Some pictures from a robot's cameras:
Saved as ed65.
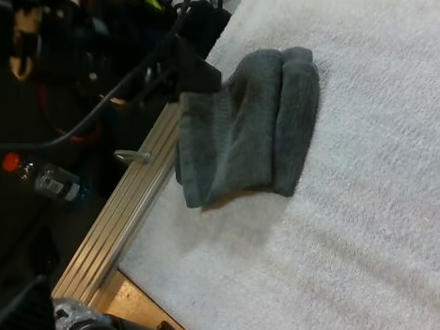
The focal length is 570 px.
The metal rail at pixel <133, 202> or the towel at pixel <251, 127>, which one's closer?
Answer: The towel.
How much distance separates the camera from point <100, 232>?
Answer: Approx. 76.9cm.
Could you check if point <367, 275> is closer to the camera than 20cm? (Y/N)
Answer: N.
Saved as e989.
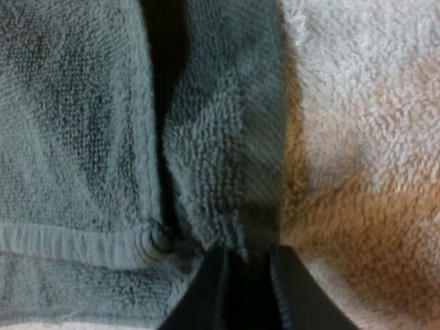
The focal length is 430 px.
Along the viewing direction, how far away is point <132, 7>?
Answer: Approx. 15.8cm.
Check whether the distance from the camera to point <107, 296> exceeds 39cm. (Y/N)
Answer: N.
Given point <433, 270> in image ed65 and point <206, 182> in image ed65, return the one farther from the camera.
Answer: Point <206, 182> in image ed65.
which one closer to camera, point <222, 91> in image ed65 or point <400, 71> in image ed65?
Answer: Point <400, 71> in image ed65.
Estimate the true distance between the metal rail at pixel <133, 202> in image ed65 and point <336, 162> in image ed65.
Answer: Approx. 31.2cm.
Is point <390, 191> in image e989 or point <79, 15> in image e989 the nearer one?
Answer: Point <390, 191> in image e989.
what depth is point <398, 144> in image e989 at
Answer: Approx. 12.4cm.
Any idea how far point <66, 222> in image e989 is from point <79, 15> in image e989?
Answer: Approx. 8.5cm.
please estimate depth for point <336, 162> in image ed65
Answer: Approx. 52.2cm.
